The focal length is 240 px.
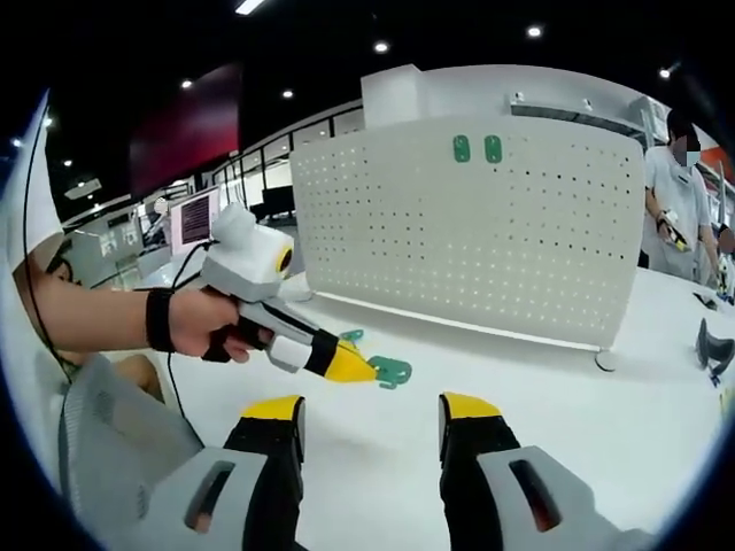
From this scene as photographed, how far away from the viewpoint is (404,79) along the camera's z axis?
2.011 m

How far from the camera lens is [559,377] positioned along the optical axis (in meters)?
0.267

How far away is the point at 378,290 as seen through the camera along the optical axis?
512 millimetres

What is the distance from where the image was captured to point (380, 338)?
0.429m

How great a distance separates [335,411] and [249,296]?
0.195 m

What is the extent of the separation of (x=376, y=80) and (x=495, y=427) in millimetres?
3267

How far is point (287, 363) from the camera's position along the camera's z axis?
0.176 m

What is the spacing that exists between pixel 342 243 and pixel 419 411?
1.212ft

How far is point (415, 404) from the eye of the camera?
0.282 m

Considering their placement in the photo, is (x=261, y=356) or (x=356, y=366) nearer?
(x=356, y=366)

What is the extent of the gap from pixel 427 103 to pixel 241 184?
4752 millimetres

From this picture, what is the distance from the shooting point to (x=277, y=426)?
2.95 inches

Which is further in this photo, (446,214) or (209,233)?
(209,233)

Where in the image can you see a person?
[675,195]

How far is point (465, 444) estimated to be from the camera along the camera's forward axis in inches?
2.48

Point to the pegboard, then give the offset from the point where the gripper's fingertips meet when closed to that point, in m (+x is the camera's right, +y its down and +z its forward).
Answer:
[482, 230], offset (0.166, -0.141, 0.223)

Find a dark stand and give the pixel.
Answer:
(712, 344)

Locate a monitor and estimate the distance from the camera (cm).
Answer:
[193, 222], 70.8 cm

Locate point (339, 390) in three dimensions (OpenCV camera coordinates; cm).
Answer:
(-4.5, 15.0, 31.6)

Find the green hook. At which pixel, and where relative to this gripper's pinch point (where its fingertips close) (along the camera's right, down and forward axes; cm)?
(392, 371), offset (0.8, 2.5, 8.6)

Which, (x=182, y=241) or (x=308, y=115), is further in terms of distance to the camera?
(x=308, y=115)

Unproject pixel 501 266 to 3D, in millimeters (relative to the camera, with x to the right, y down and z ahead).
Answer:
(211, -28, 354)
